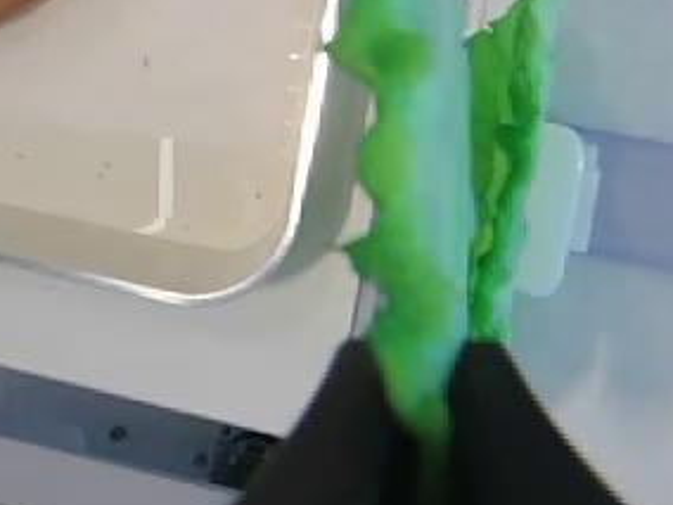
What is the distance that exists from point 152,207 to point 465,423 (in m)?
0.243

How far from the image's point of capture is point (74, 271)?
317 millimetres

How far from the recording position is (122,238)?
33.2 cm

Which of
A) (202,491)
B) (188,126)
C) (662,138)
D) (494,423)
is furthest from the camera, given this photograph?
(202,491)

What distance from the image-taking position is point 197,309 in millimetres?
337

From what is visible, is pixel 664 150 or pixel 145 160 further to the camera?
pixel 145 160

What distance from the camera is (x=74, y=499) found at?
630 mm

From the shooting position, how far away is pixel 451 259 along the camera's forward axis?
0.111 m

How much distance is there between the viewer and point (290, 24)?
1.037ft

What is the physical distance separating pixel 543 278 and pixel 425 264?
0.492ft

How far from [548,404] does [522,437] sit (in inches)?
8.79

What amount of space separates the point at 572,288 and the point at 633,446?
46 mm

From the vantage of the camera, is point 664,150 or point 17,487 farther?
point 17,487

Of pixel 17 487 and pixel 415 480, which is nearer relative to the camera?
pixel 415 480

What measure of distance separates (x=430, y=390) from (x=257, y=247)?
211 millimetres

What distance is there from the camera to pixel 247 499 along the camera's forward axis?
0.290 ft

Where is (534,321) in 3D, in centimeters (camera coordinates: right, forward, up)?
(5.4, 31.1, -1.9)

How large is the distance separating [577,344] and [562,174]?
76 mm

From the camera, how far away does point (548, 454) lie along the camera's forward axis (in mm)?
93

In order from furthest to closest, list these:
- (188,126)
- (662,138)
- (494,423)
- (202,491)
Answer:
1. (202,491)
2. (188,126)
3. (662,138)
4. (494,423)

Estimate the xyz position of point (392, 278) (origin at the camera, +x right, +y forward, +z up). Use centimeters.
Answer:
(0.5, 10.9, -0.2)

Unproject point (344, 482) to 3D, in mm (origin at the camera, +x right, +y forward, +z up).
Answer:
(1, 90, -17)

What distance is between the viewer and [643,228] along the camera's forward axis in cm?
30.1
